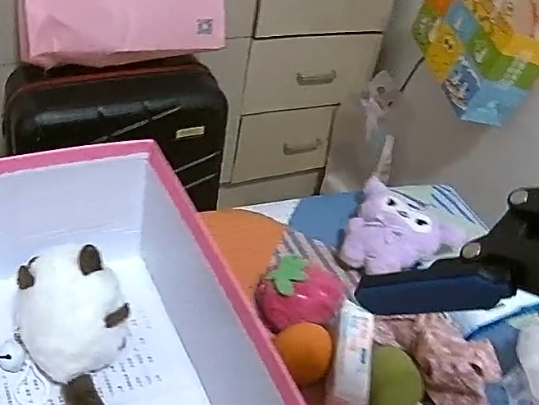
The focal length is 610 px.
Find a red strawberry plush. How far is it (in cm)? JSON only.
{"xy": [300, 291], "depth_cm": 42.4}
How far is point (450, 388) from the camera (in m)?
0.38
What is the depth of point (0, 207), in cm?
39.1
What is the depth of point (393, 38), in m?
1.25
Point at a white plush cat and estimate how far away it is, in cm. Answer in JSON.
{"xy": [66, 320], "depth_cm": 35.6}
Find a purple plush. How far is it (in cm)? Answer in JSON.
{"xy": [394, 225], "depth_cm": 49.0}
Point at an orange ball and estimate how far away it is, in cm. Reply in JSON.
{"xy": [305, 351], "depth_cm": 39.0}
